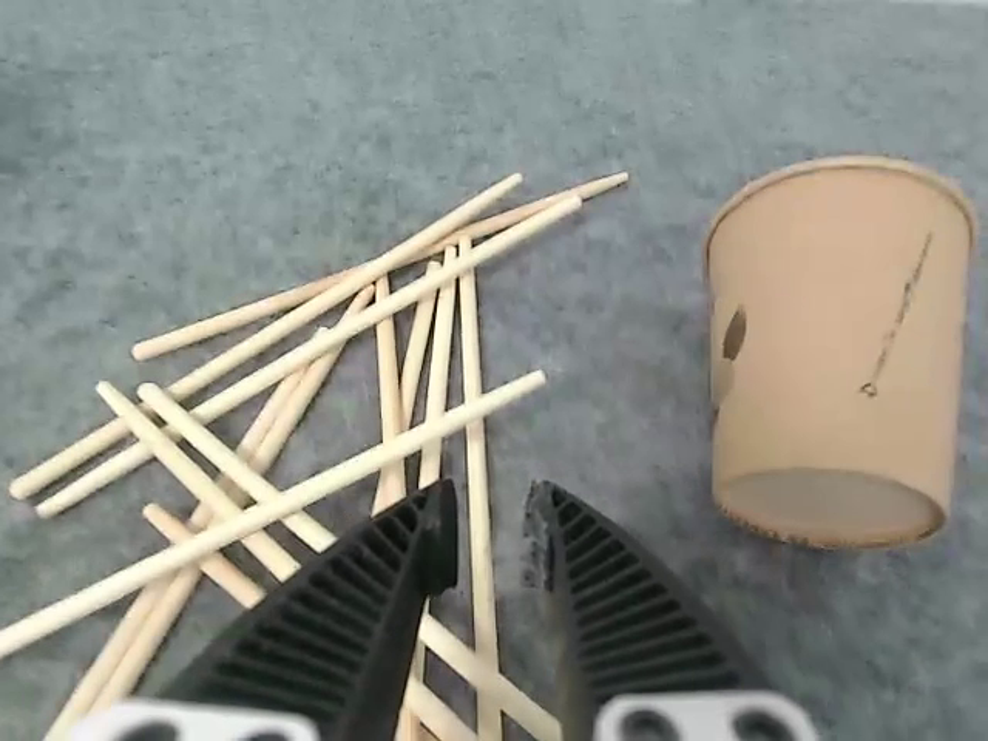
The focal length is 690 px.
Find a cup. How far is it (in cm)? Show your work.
Pixel: (834, 341)
Endpoints: (839, 156), (839, 547)
Size in pixels = 547 - 156 = 391 px
Actual size ≈ 9.8 cm
Depth = focal length * actual size / size in pixels = 690 * 9.8 / 391 = 17.3 cm
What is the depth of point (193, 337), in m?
0.223
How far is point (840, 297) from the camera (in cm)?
16.4
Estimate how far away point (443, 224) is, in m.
0.245
